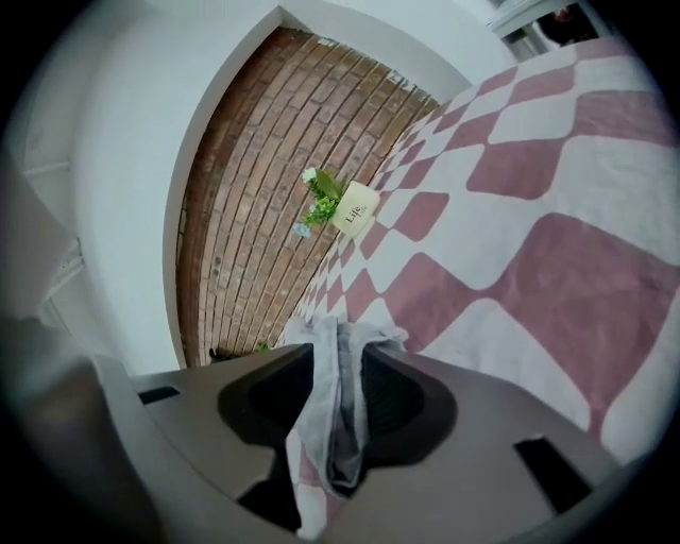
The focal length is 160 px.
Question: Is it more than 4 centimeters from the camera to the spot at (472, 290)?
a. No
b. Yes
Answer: b

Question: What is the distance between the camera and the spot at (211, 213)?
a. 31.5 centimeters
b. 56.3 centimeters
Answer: b

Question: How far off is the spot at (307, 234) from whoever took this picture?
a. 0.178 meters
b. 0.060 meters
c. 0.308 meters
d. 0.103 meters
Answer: c

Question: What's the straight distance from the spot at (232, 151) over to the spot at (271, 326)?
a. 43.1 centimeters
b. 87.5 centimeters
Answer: b

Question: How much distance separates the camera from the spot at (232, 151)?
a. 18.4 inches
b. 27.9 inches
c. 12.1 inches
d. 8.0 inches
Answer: a

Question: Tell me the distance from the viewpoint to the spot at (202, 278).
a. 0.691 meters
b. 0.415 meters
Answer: a

